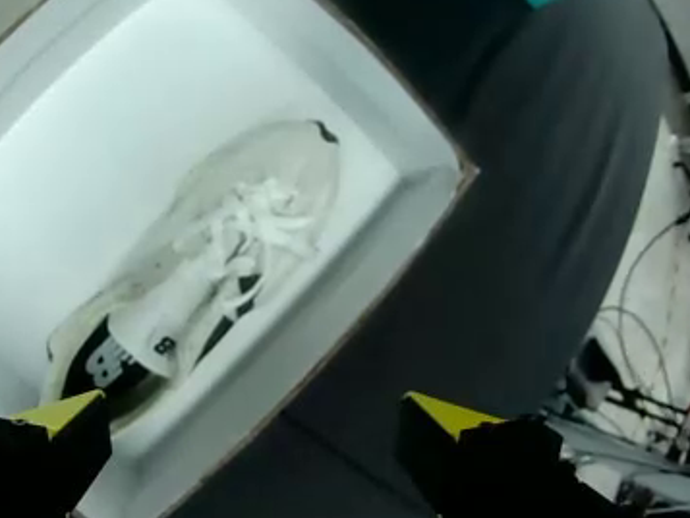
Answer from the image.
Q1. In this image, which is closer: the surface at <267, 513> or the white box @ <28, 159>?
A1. white box @ <28, 159>

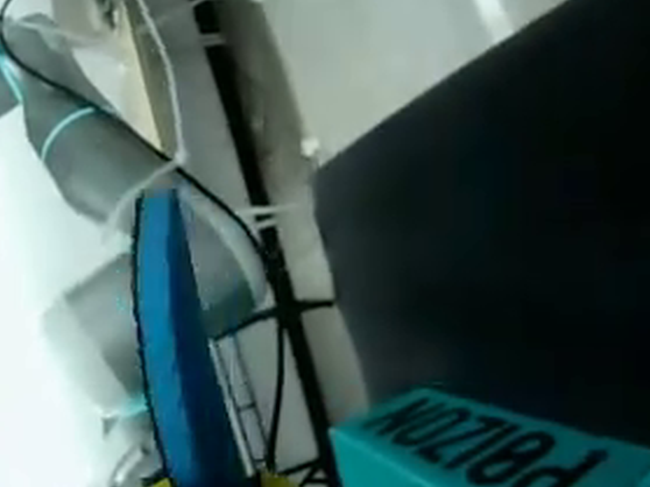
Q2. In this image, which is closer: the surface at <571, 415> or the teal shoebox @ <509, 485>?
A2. teal shoebox @ <509, 485>

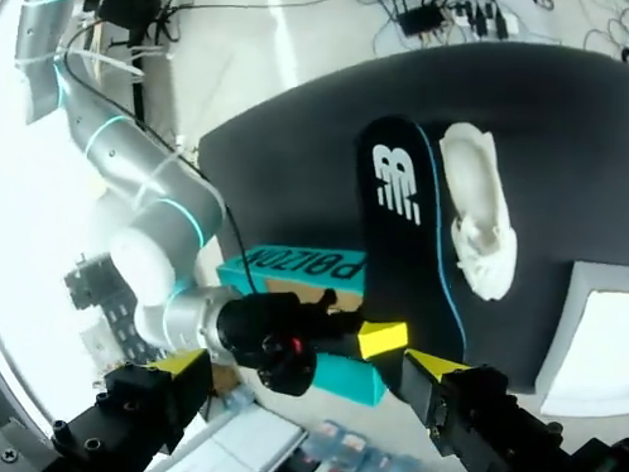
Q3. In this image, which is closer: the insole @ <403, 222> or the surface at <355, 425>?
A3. insole @ <403, 222>

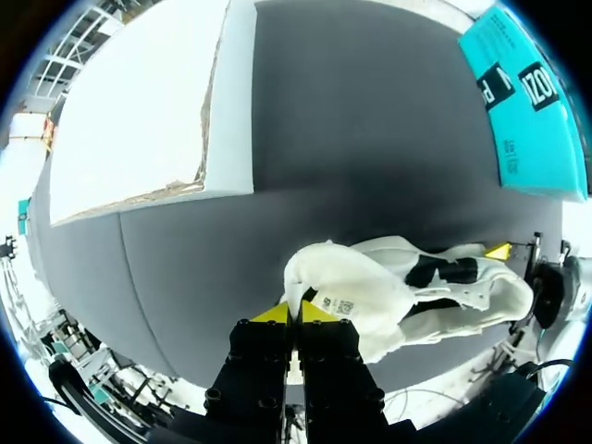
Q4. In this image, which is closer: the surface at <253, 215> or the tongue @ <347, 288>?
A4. tongue @ <347, 288>

